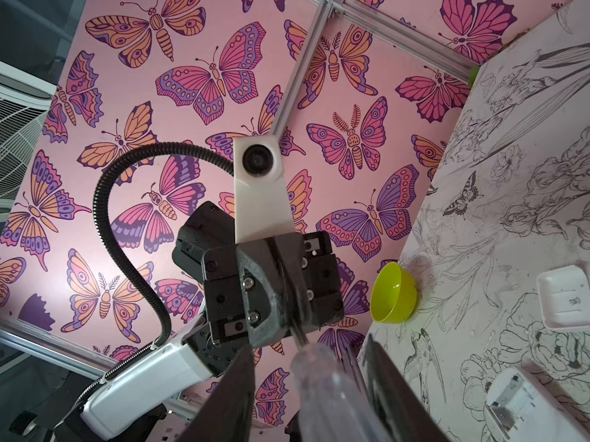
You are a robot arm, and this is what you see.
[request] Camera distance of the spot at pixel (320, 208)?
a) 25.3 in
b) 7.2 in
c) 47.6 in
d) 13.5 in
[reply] a) 25.3 in
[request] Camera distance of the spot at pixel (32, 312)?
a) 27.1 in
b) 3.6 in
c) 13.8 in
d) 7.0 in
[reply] a) 27.1 in
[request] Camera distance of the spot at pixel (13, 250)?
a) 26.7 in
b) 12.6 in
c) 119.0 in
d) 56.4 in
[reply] a) 26.7 in
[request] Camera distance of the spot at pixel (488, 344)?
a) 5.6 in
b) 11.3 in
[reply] b) 11.3 in
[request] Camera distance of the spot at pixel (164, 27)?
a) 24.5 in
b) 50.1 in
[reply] a) 24.5 in
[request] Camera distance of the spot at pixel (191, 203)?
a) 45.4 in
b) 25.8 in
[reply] b) 25.8 in
